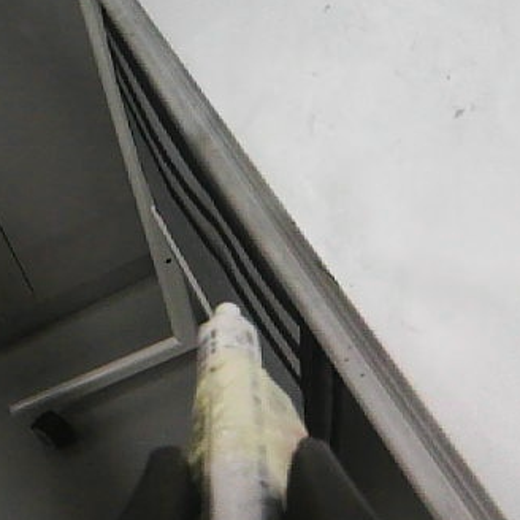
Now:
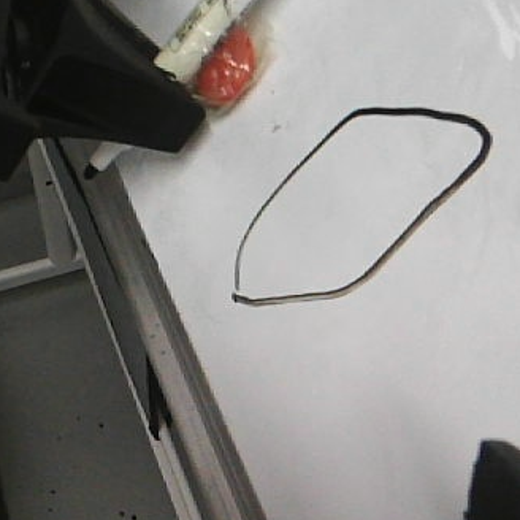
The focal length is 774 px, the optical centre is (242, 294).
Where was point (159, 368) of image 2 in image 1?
[359, 391]
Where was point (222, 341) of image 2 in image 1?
[431, 352]
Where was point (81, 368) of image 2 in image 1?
hidden
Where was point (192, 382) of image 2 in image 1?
[402, 402]
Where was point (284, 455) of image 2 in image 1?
out of view
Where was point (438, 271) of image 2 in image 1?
out of view
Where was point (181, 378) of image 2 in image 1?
[388, 399]
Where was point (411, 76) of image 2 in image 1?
out of view
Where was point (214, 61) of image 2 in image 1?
moved
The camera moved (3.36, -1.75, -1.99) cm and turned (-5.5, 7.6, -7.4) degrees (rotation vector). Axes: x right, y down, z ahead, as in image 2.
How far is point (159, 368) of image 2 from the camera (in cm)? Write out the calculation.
In image 1: (359, 391)
Lens distortion: small
With the camera's turn undone = (359, 391) rotated by (5.5, -7.6, 7.4) degrees = (247, 323)
Shift in x = 247 - 159 = 88 px
Pixels from centre = 247 - 242 = 5 px
Depth = (focal length * move right - pixels from centre * move ahead) / shift = (774 * 3.36 - 5 * (-1.99)) / 88 = (2600.64 - (-9.95)) / 88 = 2610.59 / 88 = 29.7 cm
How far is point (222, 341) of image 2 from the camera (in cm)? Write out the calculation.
In image 1: (431, 352)
Lens distortion: small
With the camera's turn undone = (431, 352) rotated by (5.5, -7.6, 7.4) degrees = (321, 294)
Shift in x = 321 - 222 = 99 px
Pixels from centre = 321 - 242 = 79 px
Depth = (focal length * move right - pixels from centre * move ahead) / shift = (774 * 3.36 - 79 * (-1.99)) / 99 = (2600.64 - (-157.21)) / 99 = 2757.85 / 99 = 27.9 cm
